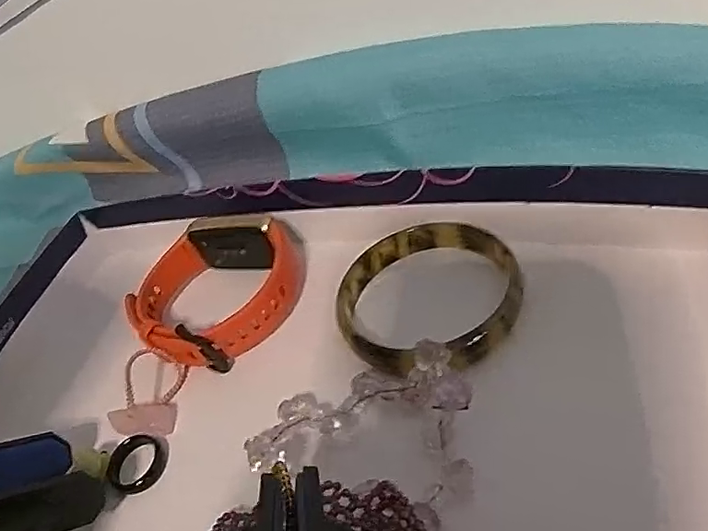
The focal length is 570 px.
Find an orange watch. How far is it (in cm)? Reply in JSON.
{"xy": [220, 242], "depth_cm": 22.2}
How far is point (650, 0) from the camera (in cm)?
16.2
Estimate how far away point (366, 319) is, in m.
0.188
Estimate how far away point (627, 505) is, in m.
0.114
